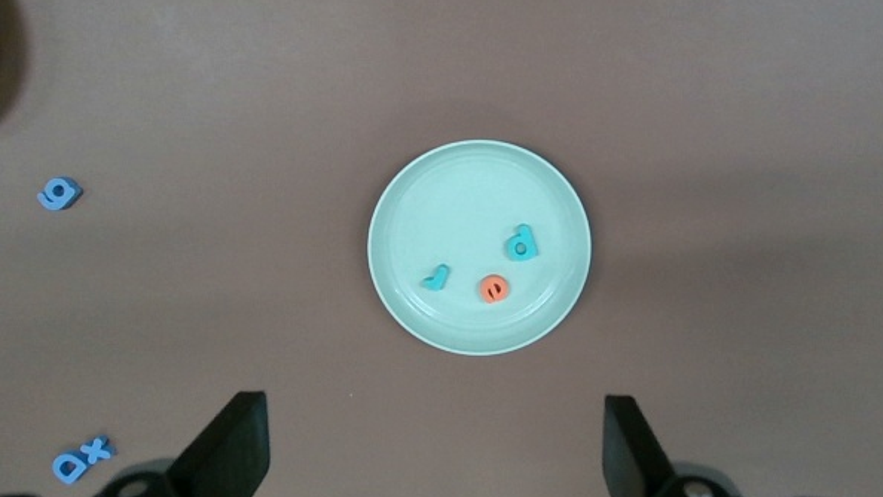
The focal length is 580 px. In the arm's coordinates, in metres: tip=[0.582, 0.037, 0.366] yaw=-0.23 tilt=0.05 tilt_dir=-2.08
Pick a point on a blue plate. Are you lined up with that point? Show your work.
Blue plate: pixel (480, 234)
Going straight down, the gripper lands at: (469, 197)
Offset right in the picture ≈ 0.010 m
Offset up in the picture ≈ -0.035 m
Picture right, in the arm's axes = (cos(yaw), sin(yaw)) = (cos(-0.23), sin(-0.23)) = (0.974, -0.228)
Picture up, in the arm's axes = (-sin(yaw), cos(yaw)) = (0.228, 0.974)
Move = offset right × picture right + offset up × picture up = 0.010 × (0.974, -0.228) + (-0.035) × (0.228, 0.974) = (0.002, -0.036) m
Goal = tip + move = (0.582, 0.037) + (0.002, -0.036) = (0.584, 0.001) m
Length of the move = √(0.002² + (-0.036)²) = 0.036 m
Lined up (within 0.02 m)? 0.036 ≥ 0.02, so no
